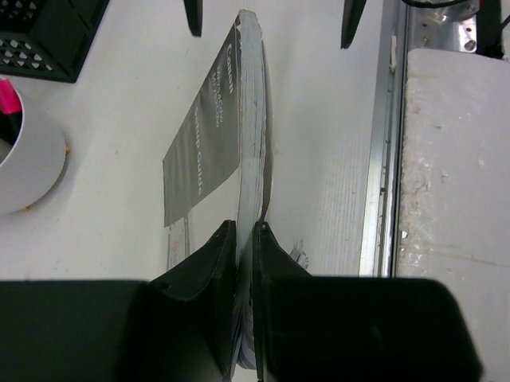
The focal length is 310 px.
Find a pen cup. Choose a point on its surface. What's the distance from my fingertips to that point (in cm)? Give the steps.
Where the fingertips would meet: pixel (244, 229), depth ~ 14.9 cm
Pen cup: pixel (33, 165), depth ~ 33.3 cm
Ahead = object depth - fingertip depth = 33.3 - 14.9 = 18.4 cm
Right of the fingertips ~ -23.6 cm
Down from the fingertips ~ -4.9 cm
Straight-line distance = sqrt(ahead**2 + right**2 + down**2) = sqrt(18.4**2 + (-23.6)**2 + (-4.9)**2) = 30.3 cm
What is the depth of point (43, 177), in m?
0.353
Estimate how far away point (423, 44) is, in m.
0.430
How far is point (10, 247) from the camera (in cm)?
37.2
